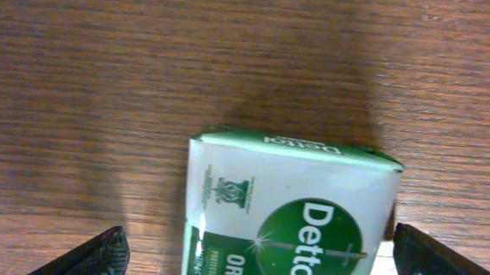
Prompt: Which horizontal and vertical shift centers the end effector on the green soap packet at 291,218?
Options: 10 millimetres to the right, 23 millimetres down | 10 millimetres to the right, 23 millimetres up
Response: 10 millimetres to the right, 23 millimetres up

